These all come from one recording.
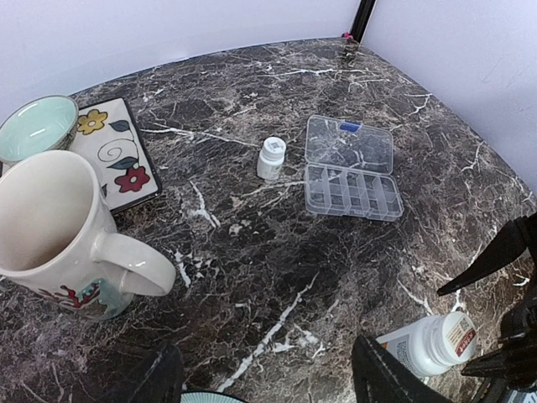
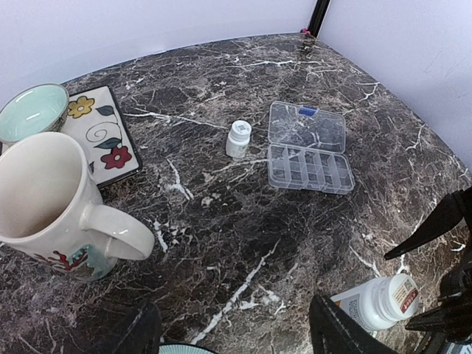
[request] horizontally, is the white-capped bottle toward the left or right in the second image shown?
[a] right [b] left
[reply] [a] right
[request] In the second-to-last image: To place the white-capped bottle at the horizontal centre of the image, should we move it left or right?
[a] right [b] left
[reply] [b] left
